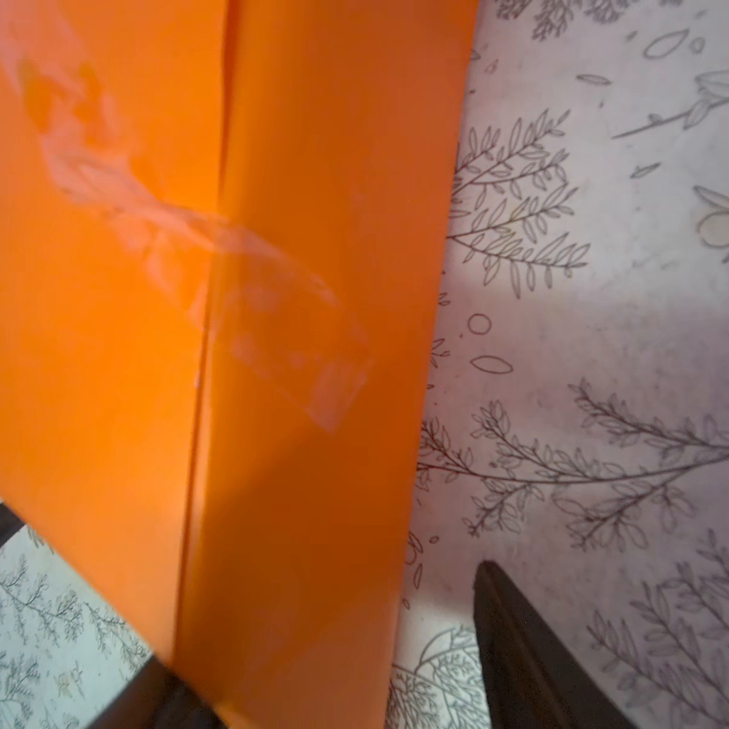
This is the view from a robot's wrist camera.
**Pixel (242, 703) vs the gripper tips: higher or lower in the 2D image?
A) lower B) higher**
A

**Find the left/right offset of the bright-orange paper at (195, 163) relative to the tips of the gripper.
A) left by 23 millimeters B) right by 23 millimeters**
A

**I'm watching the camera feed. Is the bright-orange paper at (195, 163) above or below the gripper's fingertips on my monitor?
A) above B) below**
A

